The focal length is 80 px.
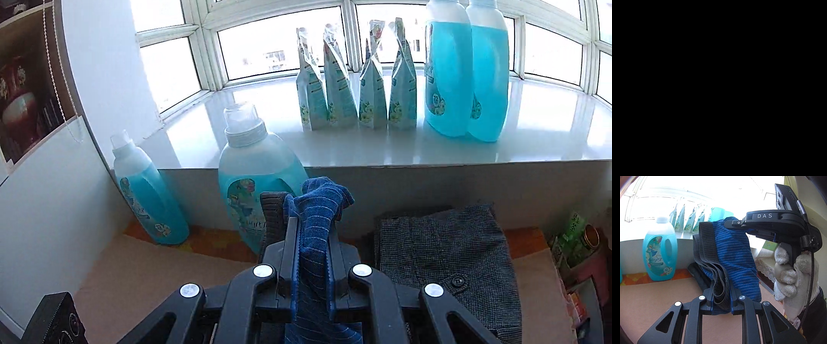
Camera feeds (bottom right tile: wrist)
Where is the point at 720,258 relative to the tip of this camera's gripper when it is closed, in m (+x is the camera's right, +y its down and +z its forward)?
(-0.003, -0.041, 0.010)

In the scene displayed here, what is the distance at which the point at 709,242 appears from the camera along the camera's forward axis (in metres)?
0.150

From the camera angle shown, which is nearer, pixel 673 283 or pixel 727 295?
pixel 727 295

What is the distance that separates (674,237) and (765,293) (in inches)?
24.85

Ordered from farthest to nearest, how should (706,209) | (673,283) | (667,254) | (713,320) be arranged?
(706,209)
(673,283)
(667,254)
(713,320)

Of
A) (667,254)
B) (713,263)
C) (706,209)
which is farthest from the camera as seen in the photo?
(706,209)

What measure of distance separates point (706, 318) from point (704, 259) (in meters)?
0.227

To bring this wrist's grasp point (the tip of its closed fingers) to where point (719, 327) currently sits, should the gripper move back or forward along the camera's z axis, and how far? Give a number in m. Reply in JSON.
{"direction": "forward", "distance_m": 0.080}

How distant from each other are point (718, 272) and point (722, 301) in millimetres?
44

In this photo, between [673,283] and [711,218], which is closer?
[673,283]

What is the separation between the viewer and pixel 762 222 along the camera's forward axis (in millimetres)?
81

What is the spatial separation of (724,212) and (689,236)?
294 mm

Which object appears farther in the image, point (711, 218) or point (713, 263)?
point (711, 218)

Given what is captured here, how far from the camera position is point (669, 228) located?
8.88 inches

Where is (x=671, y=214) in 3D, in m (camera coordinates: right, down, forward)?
(-0.293, -0.276, 0.330)

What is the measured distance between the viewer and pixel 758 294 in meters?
0.116

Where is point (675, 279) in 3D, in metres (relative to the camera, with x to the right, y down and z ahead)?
(-0.225, 0.084, 0.337)

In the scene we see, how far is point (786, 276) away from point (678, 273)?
1.424ft

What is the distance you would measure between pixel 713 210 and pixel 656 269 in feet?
1.624

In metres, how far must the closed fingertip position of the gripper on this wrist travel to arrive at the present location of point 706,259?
0.049

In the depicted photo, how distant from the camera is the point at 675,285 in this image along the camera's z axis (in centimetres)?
30.5

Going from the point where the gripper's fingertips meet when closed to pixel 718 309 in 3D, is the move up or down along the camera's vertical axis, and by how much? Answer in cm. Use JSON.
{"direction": "down", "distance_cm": 3.2}

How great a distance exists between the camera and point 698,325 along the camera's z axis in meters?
0.042

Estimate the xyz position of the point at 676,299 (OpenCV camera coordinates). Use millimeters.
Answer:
(-179, 147, 249)

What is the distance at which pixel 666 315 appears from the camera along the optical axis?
44mm

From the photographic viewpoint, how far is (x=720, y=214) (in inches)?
18.45

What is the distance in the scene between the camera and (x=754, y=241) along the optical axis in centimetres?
83.0
